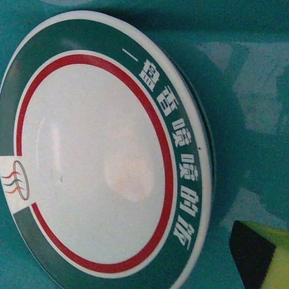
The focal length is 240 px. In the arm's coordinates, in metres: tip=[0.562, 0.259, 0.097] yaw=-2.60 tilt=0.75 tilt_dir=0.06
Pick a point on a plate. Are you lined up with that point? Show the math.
Plate: pixel (101, 157)
Where the gripper would land, going straight down: (162, 203)
Error right in the image ≈ -0.046 m
Error up in the image ≈ 0.019 m
Image right, in the arm's axes = (cos(yaw), sin(yaw)) = (cos(-2.60), sin(-2.60)) = (-0.857, -0.516)
Image up, in the arm's axes = (-sin(yaw), cos(yaw)) = (0.516, -0.857)
Move = error right × image right + error up × image up = -0.046 × (-0.857, -0.516) + 0.019 × (0.516, -0.857) = (0.049, 0.007) m
Goal = tip + move = (0.562, 0.259) + (0.049, 0.007) = (0.611, 0.266) m
Length of the move = √(0.049² + 0.007²) = 0.049 m
Lined up (within 0.02 m)? 0.049 ≥ 0.02, so no
